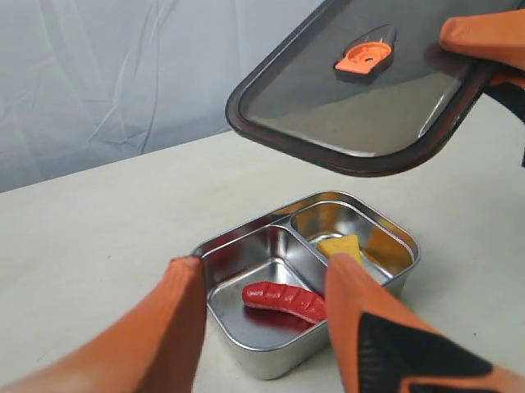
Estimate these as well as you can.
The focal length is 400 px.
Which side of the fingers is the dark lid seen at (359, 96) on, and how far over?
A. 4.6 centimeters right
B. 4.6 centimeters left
A
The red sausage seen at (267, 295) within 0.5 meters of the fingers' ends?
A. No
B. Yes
B
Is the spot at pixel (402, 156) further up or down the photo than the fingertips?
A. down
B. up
B
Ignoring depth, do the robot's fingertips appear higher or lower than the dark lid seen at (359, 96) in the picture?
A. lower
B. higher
A
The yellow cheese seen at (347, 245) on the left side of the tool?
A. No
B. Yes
A
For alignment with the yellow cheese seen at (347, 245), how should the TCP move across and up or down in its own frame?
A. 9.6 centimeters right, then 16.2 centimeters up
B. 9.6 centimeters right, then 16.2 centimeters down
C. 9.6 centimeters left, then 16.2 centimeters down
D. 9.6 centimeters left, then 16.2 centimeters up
B
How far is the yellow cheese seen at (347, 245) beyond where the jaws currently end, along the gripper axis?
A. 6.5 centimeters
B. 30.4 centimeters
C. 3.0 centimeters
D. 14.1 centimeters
B
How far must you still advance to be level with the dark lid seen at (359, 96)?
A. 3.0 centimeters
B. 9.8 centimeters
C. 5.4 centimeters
B
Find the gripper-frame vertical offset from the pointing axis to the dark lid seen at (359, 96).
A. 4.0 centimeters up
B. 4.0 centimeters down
A
